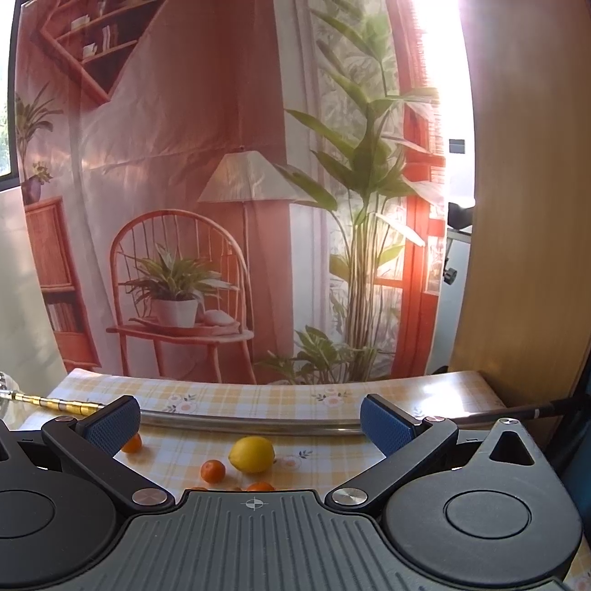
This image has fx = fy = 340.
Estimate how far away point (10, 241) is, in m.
1.054
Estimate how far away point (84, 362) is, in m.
1.083
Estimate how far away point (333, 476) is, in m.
0.429
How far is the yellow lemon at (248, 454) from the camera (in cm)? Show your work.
True span: about 6.3 cm
Edge pixels: (228, 454), (274, 454)
Apparent span = 274 - 228 = 46 px
Depth = focal length * true span / apparent span = 340 * 6.3 / 46 = 46.6 cm
